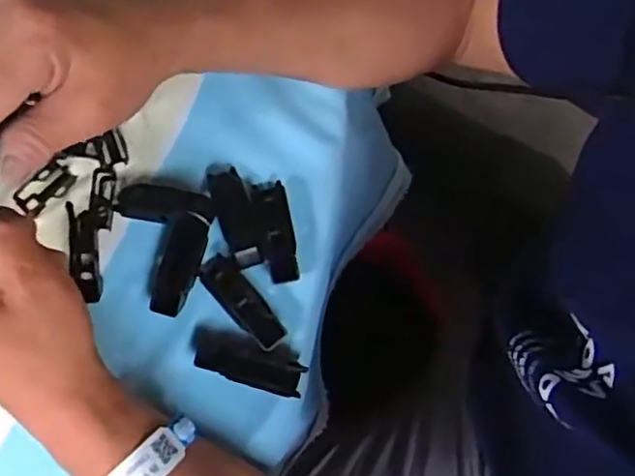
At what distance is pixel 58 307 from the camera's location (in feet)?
1.049

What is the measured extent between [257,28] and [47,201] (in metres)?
0.180

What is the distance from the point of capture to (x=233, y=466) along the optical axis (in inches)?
14.27

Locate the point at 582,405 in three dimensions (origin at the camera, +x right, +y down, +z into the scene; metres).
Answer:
(0.144, 0.092, 0.346)

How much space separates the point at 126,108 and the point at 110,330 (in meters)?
0.140

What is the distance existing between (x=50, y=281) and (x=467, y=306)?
54.0 centimetres

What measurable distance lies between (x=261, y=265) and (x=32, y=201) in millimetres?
158

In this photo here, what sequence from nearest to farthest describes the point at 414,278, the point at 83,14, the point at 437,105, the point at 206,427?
the point at 83,14, the point at 206,427, the point at 437,105, the point at 414,278

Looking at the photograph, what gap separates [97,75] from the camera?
0.316m

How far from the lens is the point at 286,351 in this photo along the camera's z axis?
39.7 cm

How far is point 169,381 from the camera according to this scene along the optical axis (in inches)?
15.47

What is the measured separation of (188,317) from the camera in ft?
1.333

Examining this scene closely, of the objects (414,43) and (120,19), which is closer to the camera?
(120,19)

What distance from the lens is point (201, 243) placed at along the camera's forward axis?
1.309 ft

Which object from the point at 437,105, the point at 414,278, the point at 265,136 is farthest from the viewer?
the point at 414,278

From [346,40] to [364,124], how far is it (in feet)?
0.371

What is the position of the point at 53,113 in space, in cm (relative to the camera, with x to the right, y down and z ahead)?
(-13.1, -6.2, 31.6)

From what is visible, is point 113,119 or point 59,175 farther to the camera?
point 59,175

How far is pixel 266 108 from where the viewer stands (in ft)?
1.415

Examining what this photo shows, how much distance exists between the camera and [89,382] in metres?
0.329

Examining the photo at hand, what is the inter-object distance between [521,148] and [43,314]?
550 mm

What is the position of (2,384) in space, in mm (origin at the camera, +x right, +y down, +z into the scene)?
(-159, 74, 319)

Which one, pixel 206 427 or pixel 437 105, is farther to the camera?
pixel 437 105
